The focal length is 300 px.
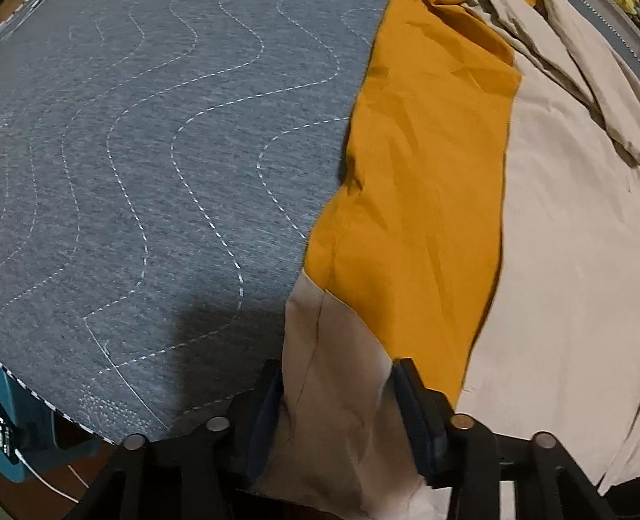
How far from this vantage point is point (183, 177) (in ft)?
0.440

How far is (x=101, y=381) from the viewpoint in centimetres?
11.1

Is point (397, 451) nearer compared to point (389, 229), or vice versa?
point (397, 451)

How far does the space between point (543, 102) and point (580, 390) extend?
0.819ft

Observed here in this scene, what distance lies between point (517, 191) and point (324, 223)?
0.443ft

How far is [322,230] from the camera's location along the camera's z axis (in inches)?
5.23

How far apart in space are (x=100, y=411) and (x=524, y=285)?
250 millimetres

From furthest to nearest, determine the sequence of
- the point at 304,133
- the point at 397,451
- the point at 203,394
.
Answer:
the point at 304,133 → the point at 203,394 → the point at 397,451

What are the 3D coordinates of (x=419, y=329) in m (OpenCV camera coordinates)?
(0.043, 0.030, 0.120)

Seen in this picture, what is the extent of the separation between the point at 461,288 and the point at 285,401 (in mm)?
99

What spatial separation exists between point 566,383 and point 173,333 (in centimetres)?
24.2

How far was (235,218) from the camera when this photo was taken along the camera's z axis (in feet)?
0.440

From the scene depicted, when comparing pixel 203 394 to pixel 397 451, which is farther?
pixel 203 394

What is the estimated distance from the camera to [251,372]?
0.124 metres

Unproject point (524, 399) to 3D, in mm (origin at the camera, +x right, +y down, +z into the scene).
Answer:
(121, 81, 132)

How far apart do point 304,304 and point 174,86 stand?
151mm

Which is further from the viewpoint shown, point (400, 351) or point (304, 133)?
point (304, 133)

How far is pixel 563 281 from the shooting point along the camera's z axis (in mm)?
155

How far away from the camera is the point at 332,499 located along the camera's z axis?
98 mm

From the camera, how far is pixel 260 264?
0.434 ft

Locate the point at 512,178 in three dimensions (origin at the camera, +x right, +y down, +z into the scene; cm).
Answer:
(12.6, -5.8, 16.3)

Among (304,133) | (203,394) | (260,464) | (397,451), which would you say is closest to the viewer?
(260,464)

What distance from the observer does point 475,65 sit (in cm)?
16.6
